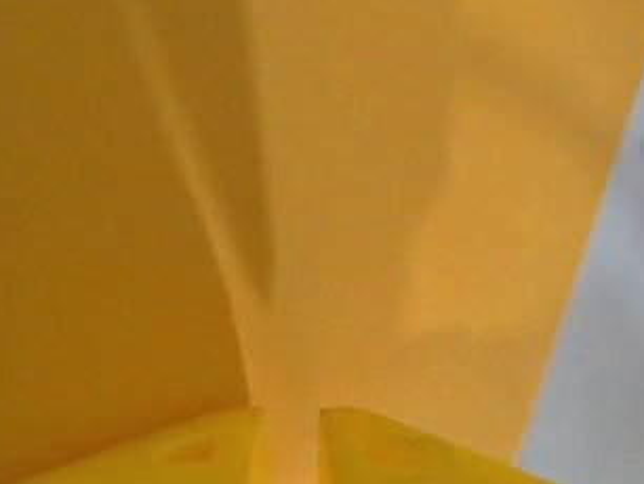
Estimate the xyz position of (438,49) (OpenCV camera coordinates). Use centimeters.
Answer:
(1.3, -2.2, 9.4)

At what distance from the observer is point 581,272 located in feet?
0.408

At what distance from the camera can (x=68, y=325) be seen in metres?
0.076

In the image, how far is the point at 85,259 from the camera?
0.075m

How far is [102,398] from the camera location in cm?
8.0

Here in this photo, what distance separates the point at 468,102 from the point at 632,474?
0.287 ft

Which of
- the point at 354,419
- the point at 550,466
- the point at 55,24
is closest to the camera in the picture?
the point at 55,24

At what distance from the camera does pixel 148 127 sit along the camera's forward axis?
0.075m

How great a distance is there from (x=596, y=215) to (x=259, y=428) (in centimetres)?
6.3

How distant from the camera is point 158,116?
0.246 feet

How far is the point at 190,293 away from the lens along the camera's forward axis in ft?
0.272

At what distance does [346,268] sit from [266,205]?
0.57 inches

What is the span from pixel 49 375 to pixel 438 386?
5.4 cm

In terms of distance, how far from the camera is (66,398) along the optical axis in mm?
78

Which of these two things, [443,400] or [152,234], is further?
[443,400]

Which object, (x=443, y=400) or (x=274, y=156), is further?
(x=443, y=400)

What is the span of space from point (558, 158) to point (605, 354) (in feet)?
0.128

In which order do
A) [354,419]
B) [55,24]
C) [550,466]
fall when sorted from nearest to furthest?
[55,24], [354,419], [550,466]

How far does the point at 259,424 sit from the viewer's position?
8.8 centimetres

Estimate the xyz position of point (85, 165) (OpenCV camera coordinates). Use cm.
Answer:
(-2.1, -0.7, 7.2)

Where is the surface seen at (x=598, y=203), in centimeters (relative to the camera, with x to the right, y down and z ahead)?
(4.0, -0.6, 12.2)

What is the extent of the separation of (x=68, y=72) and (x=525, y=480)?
0.175 ft

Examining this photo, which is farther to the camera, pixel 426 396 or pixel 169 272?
pixel 426 396
